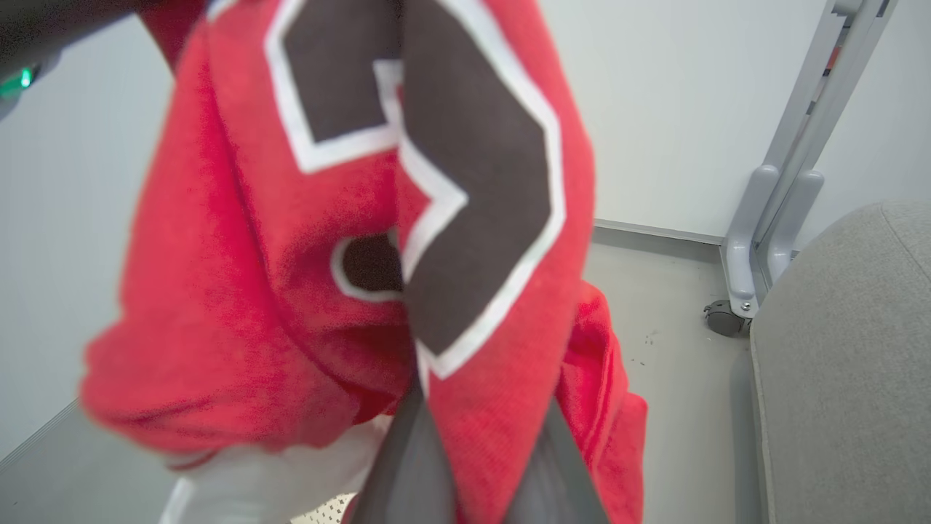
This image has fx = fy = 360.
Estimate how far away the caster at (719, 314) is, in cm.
57.2
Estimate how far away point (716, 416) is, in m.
0.505
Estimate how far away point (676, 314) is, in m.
0.650
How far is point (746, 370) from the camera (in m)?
0.554
